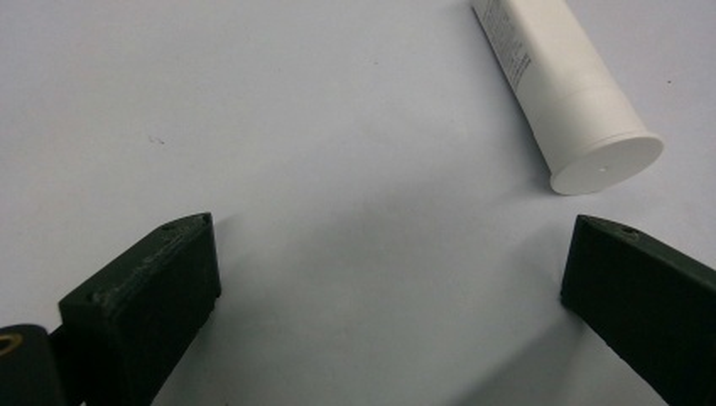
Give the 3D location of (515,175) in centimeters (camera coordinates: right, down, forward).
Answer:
(4.9, -0.8, 11.2)

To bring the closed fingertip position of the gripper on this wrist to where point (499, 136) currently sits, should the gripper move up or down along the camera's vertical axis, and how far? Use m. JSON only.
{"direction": "up", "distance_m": 0.028}

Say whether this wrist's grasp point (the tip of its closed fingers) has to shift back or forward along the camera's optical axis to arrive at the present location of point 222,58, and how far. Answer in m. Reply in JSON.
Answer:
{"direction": "forward", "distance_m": 0.025}

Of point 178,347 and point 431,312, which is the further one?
point 431,312

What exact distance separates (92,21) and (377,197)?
142 mm

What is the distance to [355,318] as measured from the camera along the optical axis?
9.4cm

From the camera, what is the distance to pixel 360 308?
0.095 m

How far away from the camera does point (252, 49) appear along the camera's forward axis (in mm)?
139

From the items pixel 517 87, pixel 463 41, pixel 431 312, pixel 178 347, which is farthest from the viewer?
pixel 463 41

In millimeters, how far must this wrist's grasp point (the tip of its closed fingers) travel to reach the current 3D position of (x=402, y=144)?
26

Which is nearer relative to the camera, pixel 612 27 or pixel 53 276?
pixel 53 276

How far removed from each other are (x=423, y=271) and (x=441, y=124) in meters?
0.051

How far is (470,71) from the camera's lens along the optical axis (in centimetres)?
13.2

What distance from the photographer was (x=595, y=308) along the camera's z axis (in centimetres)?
7.6

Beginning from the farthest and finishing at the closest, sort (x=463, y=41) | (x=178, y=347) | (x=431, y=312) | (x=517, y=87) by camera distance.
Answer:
(x=463, y=41) → (x=517, y=87) → (x=431, y=312) → (x=178, y=347)

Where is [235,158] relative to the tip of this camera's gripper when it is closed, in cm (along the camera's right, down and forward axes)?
(-4.9, -2.1, 0.4)

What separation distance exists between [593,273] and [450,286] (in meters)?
0.033

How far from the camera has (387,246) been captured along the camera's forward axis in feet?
0.336

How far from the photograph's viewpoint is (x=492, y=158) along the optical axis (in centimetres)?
11.5

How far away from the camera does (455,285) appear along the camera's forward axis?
0.319ft

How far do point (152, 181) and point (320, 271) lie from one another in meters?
0.061

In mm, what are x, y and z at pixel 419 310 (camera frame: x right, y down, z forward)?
(16, 28, 94)

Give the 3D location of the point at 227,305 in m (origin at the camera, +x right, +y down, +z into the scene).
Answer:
(-0.034, 0.027, 0.096)

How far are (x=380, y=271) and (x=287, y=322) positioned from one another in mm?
28

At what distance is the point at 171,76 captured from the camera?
13.4 centimetres

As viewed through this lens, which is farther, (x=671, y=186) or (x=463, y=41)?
(x=463, y=41)

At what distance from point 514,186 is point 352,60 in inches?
2.89
